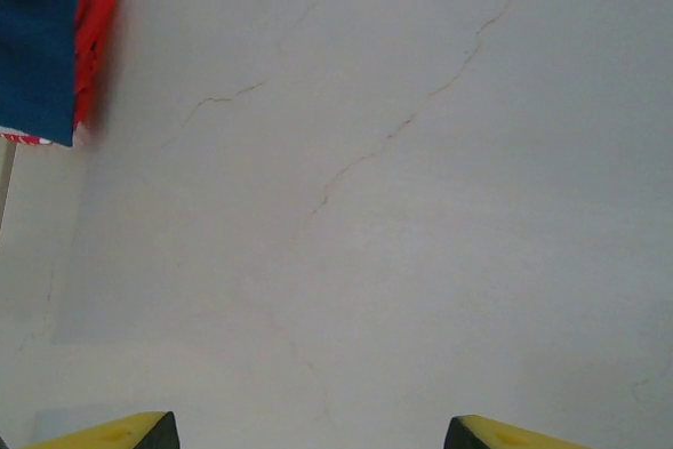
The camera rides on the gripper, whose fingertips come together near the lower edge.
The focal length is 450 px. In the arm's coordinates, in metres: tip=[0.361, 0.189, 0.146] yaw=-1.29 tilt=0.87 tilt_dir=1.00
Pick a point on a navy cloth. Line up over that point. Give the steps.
Navy cloth: at (8, 50)
Where the gripper would land: (493, 386)
Error right in the image ≈ -0.349 m
Error up in the image ≈ 0.259 m
Image right, in the arm's axes = (cos(yaw), sin(yaw)) = (cos(-1.29), sin(-1.29)) = (0.277, -0.961)
Image up, in the arm's axes = (-sin(yaw), cos(yaw)) = (0.961, 0.277)
Move = error right · image right + error up · image up = -0.349 · (0.277, -0.961) + 0.259 · (0.961, 0.277) = (0.152, 0.407) m
New position = tip + move = (0.361, 0.189) + (0.152, 0.407) = (0.513, 0.596) m
Length of the move = √(0.152² + 0.407²) = 0.434 m
Lined up already (within 0.02 m)? 0.434 ≥ 0.02, so no
